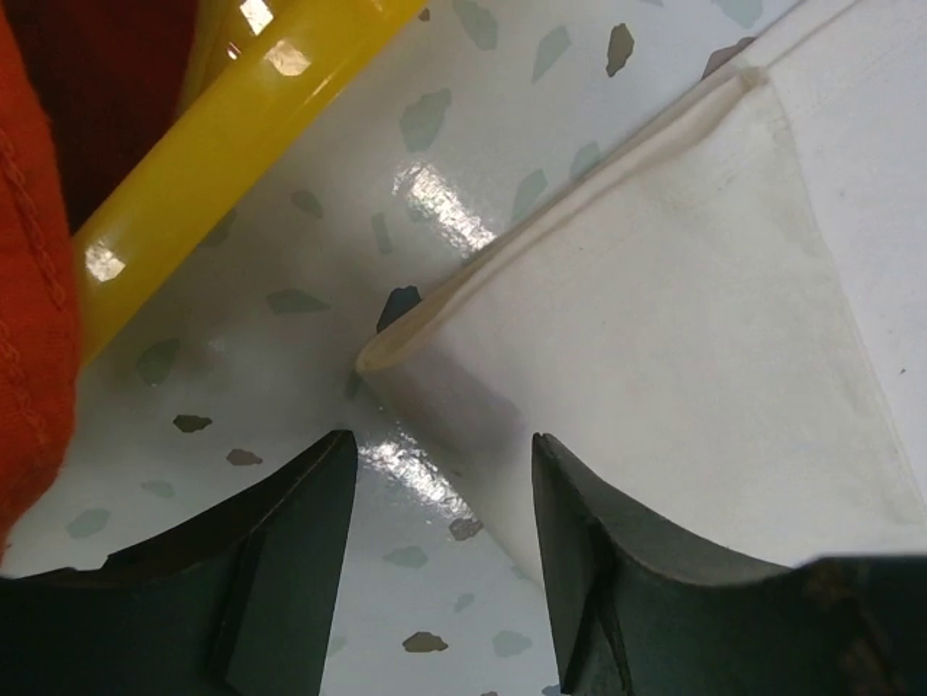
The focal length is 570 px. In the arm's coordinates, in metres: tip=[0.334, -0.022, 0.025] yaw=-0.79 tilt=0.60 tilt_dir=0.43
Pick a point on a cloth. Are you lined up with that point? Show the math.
Cloth: at (664, 322)
Where the gripper would land, going straight down: (431, 422)
Error right in the picture ≈ 0.073 m
Error up in the picture ≈ 0.026 m
Picture right, in the arm's axes = (cos(yaw), sin(yaw)) = (cos(-0.79), sin(-0.79)) = (0.704, -0.710)
Picture up, in the arm's axes = (-sin(yaw), cos(yaw)) = (0.710, 0.704)
Move = error right * picture right + error up * picture up = 0.073 * (0.704, -0.710) + 0.026 * (0.710, 0.704) = (0.070, -0.034) m
Goal = tip + move = (0.334, -0.022) + (0.070, -0.034) = (0.404, -0.056) m
Length of the move = sqrt(0.070^2 + (-0.034)^2) = 0.078 m
Lined up (within 0.02 m)? 0.078 >= 0.02, so no
